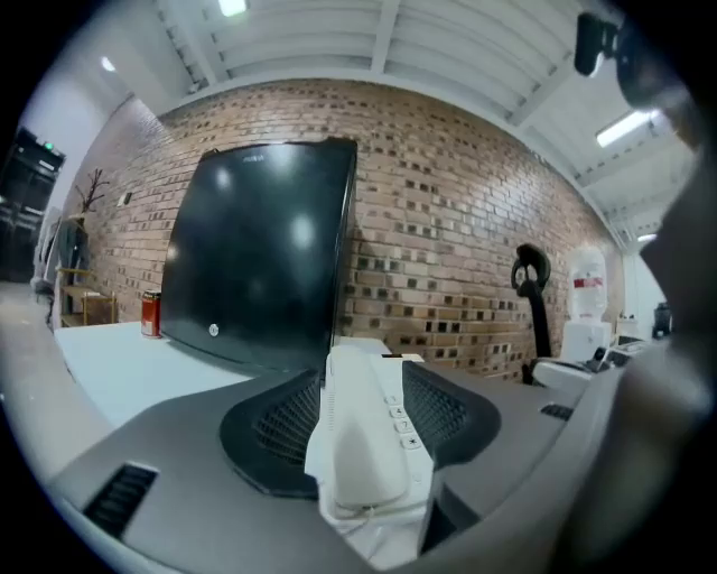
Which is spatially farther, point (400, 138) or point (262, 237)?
point (400, 138)

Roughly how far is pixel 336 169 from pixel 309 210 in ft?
0.31

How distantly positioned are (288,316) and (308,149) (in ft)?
1.00

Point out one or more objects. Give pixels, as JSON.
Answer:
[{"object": "handset", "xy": [362, 432]}]

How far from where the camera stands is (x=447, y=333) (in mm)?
683

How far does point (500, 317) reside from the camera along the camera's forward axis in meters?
0.72

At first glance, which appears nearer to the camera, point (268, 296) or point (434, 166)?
point (268, 296)

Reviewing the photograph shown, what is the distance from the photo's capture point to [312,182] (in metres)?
0.26

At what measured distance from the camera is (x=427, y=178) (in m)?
0.71

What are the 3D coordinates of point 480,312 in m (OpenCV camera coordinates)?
(0.568, 0.131, 0.705)

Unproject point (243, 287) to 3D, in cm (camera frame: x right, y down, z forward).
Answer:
(-18.7, 0.4, 23.9)

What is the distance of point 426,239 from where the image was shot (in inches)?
27.22

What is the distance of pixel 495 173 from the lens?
769mm

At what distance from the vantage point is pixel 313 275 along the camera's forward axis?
0.25 metres

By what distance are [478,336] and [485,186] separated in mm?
820

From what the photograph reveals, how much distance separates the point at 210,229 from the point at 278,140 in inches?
28.37

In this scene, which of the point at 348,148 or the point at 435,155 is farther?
the point at 435,155

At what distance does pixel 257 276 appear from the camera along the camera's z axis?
0.24 m
